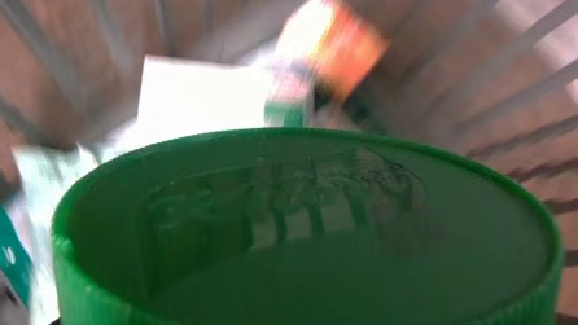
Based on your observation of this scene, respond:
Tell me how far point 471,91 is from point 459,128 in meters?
0.035

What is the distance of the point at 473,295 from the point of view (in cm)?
6.4

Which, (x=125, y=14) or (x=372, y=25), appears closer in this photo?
(x=125, y=14)

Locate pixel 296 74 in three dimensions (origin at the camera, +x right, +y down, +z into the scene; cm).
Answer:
(0.5, -6.5, 31.1)

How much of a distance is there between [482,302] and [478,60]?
0.925ft

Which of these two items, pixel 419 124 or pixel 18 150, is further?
pixel 419 124

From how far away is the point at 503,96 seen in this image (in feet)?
0.995

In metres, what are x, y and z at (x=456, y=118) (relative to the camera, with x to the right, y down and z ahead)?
(0.137, -0.036, 0.344)

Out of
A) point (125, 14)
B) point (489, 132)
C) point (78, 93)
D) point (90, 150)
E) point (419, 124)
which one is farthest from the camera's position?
point (419, 124)

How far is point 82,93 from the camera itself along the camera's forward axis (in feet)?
0.882

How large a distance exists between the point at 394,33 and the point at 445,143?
0.100 metres

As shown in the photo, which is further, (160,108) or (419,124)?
(419,124)

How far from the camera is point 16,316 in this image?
0.266 metres

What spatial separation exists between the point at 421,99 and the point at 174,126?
203 mm

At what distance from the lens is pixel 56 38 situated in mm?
216

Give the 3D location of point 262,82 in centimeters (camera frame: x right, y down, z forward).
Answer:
(-1.9, -5.9, 30.7)

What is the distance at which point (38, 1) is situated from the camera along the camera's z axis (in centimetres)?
19.1

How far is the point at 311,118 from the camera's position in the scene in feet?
1.059

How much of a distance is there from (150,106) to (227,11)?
0.093 meters

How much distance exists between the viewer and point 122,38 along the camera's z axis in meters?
0.256

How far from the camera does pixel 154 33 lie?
276mm

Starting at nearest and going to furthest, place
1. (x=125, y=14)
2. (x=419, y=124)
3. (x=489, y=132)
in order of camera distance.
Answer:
(x=125, y=14)
(x=489, y=132)
(x=419, y=124)

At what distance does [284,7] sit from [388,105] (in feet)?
0.387
